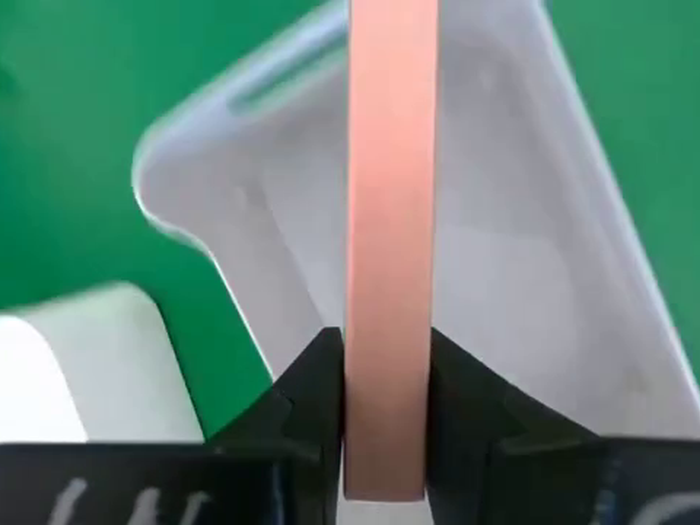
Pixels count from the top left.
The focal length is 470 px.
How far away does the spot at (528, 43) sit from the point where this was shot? About 187 mm
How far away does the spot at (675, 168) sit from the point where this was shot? About 185 mm
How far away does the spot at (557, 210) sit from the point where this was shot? About 199 mm
